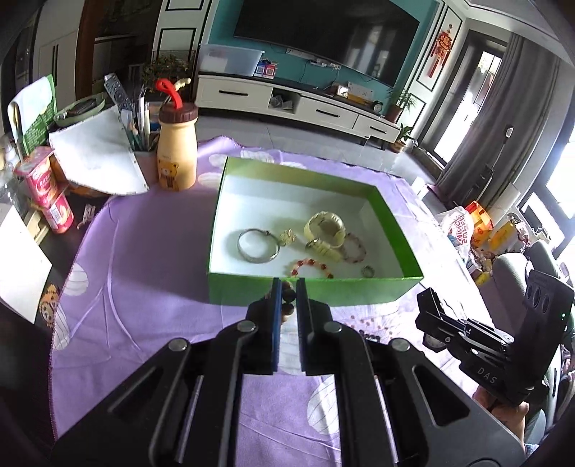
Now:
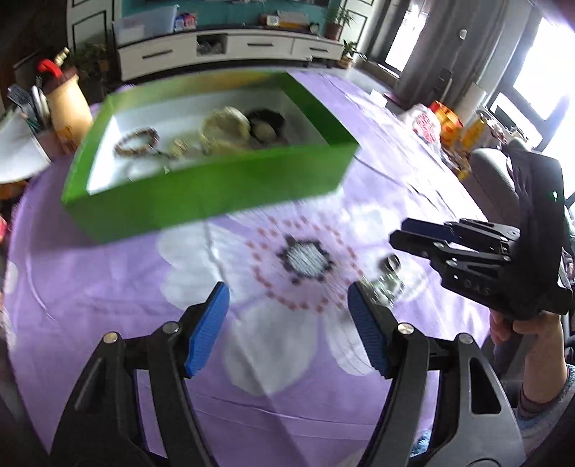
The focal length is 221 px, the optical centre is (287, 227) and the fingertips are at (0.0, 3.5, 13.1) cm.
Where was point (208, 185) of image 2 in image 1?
[318, 291]
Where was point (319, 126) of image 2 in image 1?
[397, 253]
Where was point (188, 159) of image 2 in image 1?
[293, 248]
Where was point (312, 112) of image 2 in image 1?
[394, 238]
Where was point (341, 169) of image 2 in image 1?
[406, 290]
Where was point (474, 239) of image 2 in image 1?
[480, 336]
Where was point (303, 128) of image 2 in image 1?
[380, 244]
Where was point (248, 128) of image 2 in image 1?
[344, 236]
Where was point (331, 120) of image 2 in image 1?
[408, 251]
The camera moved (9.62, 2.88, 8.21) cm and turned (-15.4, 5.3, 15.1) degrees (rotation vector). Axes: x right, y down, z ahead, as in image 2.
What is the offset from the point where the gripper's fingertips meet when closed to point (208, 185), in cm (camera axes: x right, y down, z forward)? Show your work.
In image 1: (318, 291)
Lens distortion: too large to triangulate
Depth by eye ~ 16.6 cm
Right of the camera ~ -6.3 cm
Down from the camera ~ -3.4 cm
Offset = (right, down, depth) - fingertips = (-6.3, -3.4, 16.6) - (0.0, 3.5, 13.1) = (-6.3, -6.9, 3.5) cm
Between the fingers? no
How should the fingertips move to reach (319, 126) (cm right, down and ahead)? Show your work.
In image 1: (397, 253)
Lens distortion: too large to triangulate
Depth by eye ~ 25.0 cm
Right of the camera ~ 3.9 cm
Down from the camera ~ -12.4 cm
Offset = (right, down, depth) - fingertips = (3.9, -12.4, 25.0) - (0.0, 3.5, 13.1) = (3.9, -15.9, 11.9) cm
Between the fingers? no
